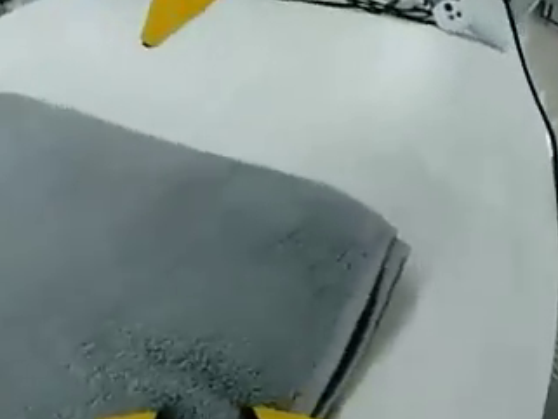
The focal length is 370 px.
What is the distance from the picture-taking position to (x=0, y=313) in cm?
13.0

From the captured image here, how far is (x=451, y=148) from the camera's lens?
0.849ft

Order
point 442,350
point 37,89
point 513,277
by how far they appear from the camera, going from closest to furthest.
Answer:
point 442,350
point 513,277
point 37,89

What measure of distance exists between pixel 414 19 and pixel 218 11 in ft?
1.056

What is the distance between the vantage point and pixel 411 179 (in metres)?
0.227

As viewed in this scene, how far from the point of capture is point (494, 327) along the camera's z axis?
0.154 m

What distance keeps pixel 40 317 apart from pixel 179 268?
0.067 metres

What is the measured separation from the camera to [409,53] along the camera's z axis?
0.408 meters

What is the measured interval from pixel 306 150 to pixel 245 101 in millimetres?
77

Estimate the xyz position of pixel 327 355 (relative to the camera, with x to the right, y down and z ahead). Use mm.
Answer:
(19, 53, 127)

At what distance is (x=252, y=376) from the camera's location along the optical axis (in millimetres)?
121

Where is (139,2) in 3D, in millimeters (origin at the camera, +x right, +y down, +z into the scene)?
(-238, -391, 570)

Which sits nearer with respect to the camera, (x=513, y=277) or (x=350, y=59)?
(x=513, y=277)

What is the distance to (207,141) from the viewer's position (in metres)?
0.240

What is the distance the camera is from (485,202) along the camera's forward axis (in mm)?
219

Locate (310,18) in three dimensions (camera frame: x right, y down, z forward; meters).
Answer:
(0.053, -0.273, 0.477)

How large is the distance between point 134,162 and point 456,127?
0.253m

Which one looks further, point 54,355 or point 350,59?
point 350,59

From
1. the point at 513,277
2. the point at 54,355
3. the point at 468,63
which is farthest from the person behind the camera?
the point at 468,63

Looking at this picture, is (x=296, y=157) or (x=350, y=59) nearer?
(x=296, y=157)

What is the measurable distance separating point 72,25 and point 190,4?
516 millimetres

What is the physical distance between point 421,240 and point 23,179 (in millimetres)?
242

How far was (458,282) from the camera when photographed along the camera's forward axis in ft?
0.563
